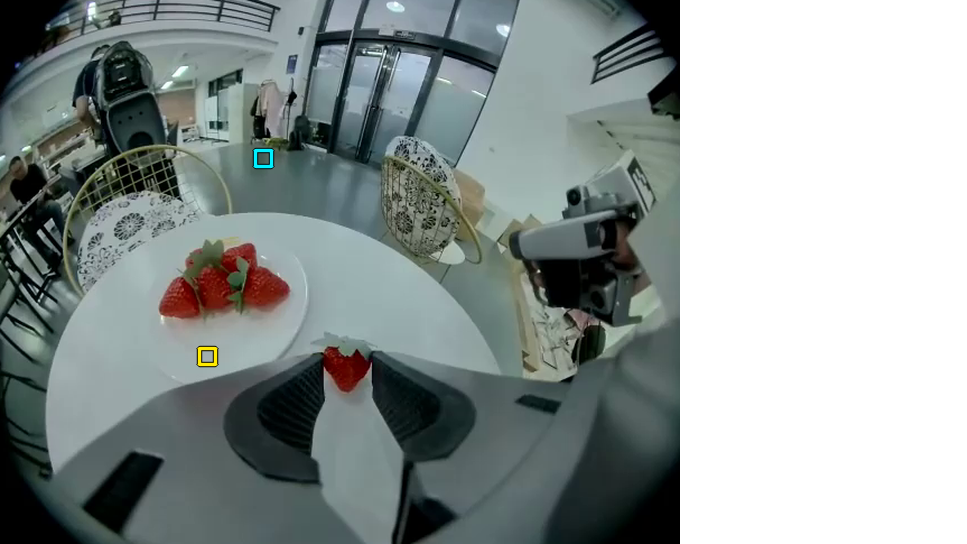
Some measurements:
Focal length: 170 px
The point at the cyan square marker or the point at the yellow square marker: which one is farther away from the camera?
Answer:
The point at the cyan square marker
